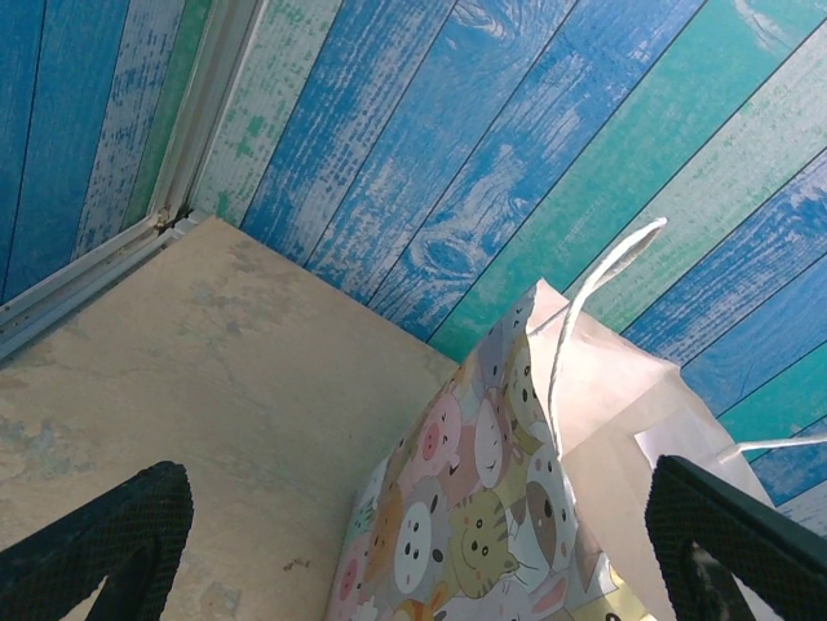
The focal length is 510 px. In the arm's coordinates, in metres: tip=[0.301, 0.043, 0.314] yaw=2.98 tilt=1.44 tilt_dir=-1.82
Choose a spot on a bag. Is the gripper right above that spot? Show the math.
Bag: at (498, 511)
Going straight down, the gripper lands: below the image
Error right in the image ~ 0.102 m
Error up in the image ~ 0.081 m
Image right, in the arm's axes = (cos(yaw), sin(yaw)) = (cos(2.98), sin(2.98)) = (-0.987, 0.161)
Image up, in the arm's axes = (-sin(yaw), cos(yaw)) = (-0.161, -0.987)
Move = error right * image right + error up * image up = 0.102 * (-0.987, 0.161) + 0.081 * (-0.161, -0.987) = (-0.114, -0.064) m
Goal = tip + move = (0.301, 0.043) + (-0.114, -0.064) = (0.187, -0.021) m
Distance to move = sqrt((-0.114)**2 + (-0.064)**2) = 0.131 m
Lined up (within 0.02 m)? 0.131 >= 0.02, so no
